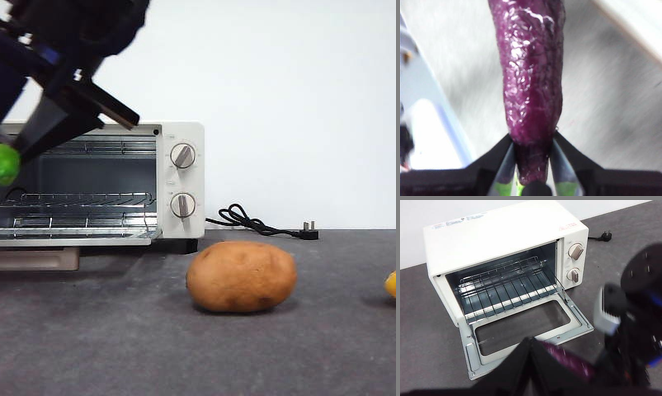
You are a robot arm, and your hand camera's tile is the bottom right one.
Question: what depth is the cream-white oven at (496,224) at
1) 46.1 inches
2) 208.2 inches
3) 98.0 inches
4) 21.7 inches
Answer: 4

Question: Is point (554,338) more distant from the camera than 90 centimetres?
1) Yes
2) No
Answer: 2

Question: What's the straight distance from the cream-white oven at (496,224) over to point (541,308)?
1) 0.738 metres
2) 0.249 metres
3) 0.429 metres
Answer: 2

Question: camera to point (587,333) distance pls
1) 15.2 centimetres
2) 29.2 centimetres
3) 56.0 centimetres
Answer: 3

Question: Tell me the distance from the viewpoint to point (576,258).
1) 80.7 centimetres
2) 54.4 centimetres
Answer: 2

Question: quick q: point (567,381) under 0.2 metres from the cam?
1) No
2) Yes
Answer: 2

